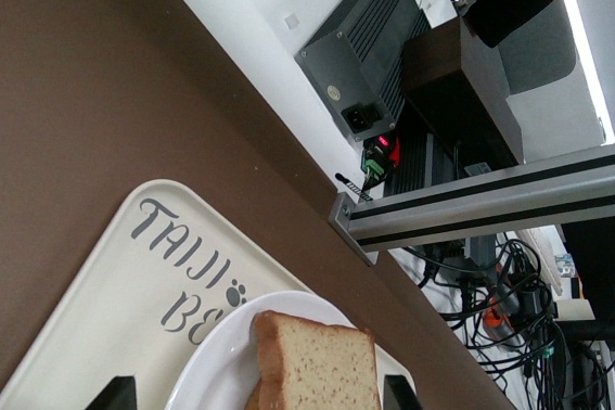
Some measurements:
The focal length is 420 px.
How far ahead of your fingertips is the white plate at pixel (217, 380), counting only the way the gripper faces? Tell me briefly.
Looks like 109 mm.
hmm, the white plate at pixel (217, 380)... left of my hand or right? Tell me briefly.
I'm going with left.
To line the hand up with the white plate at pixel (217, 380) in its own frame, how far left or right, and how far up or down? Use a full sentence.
The gripper should go 36 mm to the left and 50 mm down.
